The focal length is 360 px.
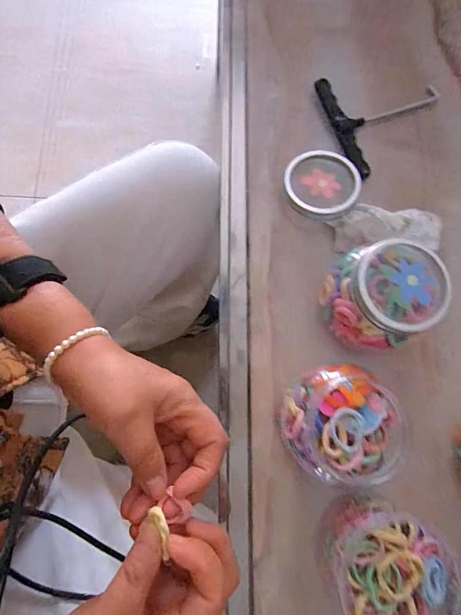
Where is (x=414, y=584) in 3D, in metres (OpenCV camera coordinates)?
(0.120, 0.182, 0.234)

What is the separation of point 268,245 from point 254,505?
0.735 feet

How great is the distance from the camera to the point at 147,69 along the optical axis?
90.8 cm

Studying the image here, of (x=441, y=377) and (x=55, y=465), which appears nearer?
(x=441, y=377)

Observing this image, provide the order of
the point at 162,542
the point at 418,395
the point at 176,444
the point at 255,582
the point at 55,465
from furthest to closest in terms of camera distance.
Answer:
the point at 55,465 > the point at 418,395 > the point at 255,582 > the point at 176,444 > the point at 162,542

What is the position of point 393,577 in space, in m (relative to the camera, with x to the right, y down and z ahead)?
(0.110, 0.182, 0.241)

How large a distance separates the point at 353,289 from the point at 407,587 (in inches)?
7.97

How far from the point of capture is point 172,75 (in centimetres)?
95.8

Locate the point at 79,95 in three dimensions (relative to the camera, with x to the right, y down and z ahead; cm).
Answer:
(-38.9, -54.7, 92.2)

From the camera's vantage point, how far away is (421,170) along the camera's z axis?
368 mm

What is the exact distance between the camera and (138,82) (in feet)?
2.928

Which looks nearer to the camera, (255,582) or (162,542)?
(162,542)

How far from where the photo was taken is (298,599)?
270mm

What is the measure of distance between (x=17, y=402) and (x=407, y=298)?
337 millimetres

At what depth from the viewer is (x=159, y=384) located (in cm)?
22.3

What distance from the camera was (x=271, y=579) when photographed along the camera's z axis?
0.272m

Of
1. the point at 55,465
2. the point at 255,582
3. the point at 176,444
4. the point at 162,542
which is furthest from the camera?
the point at 55,465

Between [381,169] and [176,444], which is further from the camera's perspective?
[381,169]

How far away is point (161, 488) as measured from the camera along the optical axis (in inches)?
8.56

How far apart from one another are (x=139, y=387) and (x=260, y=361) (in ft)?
0.416

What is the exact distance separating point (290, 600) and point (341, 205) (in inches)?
12.59

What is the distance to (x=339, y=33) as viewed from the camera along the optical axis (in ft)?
1.689

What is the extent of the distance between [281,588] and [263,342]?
0.188 metres
